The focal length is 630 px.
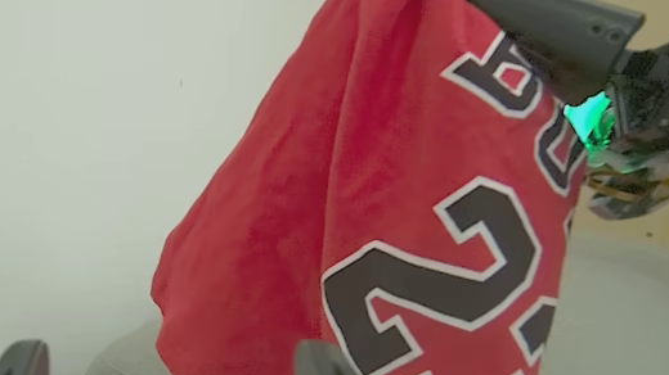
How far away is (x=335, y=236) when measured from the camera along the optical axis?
0.764 feet

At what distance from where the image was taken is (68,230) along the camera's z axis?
0.806m

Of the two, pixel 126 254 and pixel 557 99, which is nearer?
pixel 557 99

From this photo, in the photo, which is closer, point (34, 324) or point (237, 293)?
point (237, 293)

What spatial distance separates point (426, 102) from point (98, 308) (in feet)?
2.544

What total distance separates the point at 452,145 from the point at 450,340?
66 millimetres

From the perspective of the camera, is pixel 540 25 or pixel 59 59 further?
pixel 59 59

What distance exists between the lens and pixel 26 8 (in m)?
0.702

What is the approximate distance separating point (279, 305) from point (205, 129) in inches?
32.33

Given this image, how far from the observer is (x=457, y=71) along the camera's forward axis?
0.228 meters

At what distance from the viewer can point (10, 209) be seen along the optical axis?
716 millimetres

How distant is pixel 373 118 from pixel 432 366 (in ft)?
0.295

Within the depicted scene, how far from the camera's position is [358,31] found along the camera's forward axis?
242 millimetres

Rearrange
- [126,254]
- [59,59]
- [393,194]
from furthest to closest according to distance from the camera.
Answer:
[126,254]
[59,59]
[393,194]

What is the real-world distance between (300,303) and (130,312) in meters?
0.764

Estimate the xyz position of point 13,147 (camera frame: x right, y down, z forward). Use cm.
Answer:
(-38.3, -5.3, 71.0)

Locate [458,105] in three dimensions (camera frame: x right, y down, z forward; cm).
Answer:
(3.9, -2.5, 22.7)

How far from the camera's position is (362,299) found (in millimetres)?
229

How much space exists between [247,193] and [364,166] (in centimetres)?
4.8

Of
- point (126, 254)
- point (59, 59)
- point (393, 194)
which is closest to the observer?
point (393, 194)

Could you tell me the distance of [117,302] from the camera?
91.7 centimetres

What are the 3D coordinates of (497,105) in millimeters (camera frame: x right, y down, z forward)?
(51, -25, 227)

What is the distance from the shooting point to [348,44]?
0.246m
